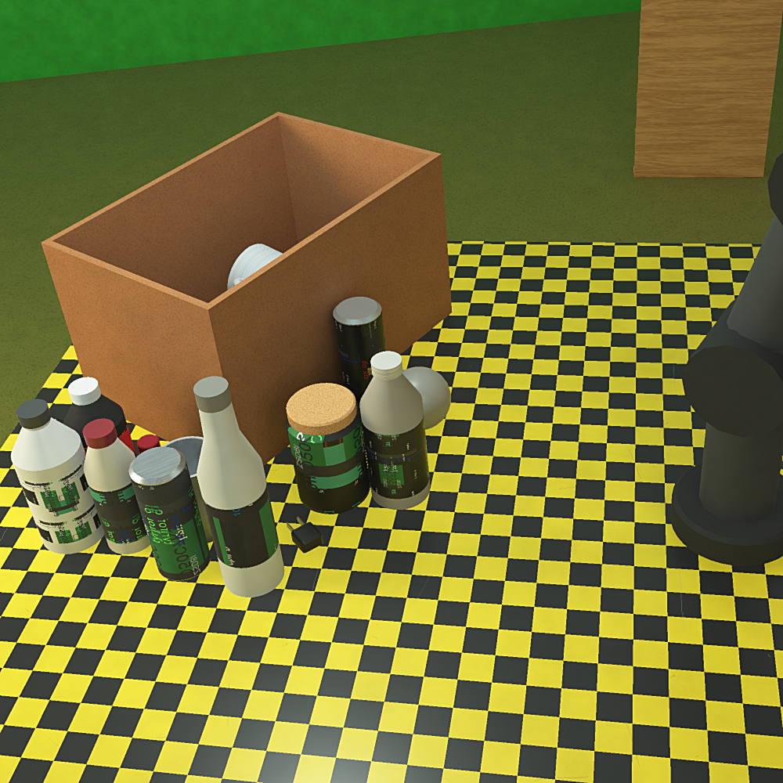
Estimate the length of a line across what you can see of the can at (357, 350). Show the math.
Physical span ≈ 5.2 cm
Endpoints: (338, 353), (385, 346)
Span in the image = √((385 - 338)² + (353 - 346)²) = 48 px
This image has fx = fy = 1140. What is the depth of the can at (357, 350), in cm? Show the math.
Depth = focal length · physical span / span in the image = 1140 · 5.2 / 48 = 123.5 cm
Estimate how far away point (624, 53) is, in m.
3.742
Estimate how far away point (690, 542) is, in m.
1.081
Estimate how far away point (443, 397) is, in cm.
123.6
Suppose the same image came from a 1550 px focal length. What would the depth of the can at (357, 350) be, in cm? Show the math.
Depth = focal length · physical span / span in the image = 1550 · 5.2 / 48 = 167.9 cm
